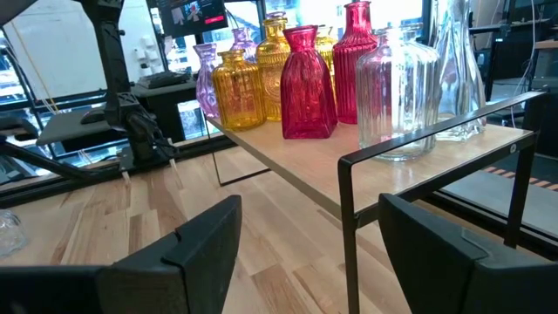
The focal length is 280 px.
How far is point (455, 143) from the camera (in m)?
0.23
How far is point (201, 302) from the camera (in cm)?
6.9
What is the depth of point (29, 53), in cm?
249.7
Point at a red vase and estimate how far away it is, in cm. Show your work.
Location: (309, 117)
Edge pixels: (304, 26), (310, 138)
Size in the image = sqrt((310 - 304)^2 + (138 - 26)^2) = 112 px
True size: about 11.0 cm
Distance from the camera = focal length * true size / size in the image = 280 * 11.0 / 112 = 27.5 cm
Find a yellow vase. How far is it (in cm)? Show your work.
Location: (237, 83)
Edge pixels: (231, 51), (245, 129)
Size in the image = sqrt((245 - 231)^2 + (129 - 51)^2) = 79 px
True size: about 9.7 cm
Distance from the camera = focal length * true size / size in the image = 280 * 9.7 / 79 = 34.4 cm
